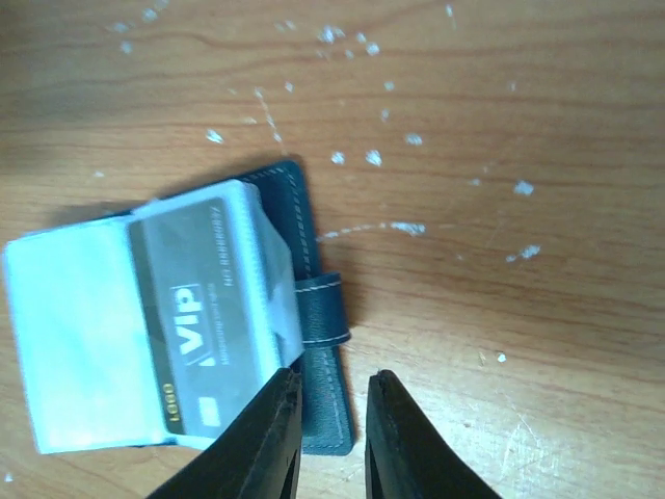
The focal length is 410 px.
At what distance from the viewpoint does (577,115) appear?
4.17 inches

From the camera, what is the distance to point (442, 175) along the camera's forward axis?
122 millimetres

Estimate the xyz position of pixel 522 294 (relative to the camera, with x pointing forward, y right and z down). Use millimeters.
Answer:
(116, 54, 13)

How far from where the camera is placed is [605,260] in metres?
0.107

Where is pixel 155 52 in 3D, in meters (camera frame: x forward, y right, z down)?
(0.161, -0.071, -0.078)

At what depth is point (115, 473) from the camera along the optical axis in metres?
0.197

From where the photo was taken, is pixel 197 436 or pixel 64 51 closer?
pixel 197 436

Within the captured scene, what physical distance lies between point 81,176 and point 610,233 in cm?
20.7

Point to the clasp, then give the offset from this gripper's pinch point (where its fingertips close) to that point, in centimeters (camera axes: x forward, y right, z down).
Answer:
(320, 308), offset (3.0, -0.5, -1.4)

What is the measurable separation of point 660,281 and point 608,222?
19 millimetres

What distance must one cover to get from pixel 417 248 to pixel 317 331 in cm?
4.0

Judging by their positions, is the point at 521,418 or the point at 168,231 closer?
the point at 521,418

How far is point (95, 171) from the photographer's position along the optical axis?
182mm

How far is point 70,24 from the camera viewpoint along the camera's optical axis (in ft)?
0.589

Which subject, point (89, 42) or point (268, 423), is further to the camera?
point (89, 42)

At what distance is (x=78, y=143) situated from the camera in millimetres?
185

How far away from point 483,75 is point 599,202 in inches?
1.83

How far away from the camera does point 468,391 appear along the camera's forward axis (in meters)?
0.125
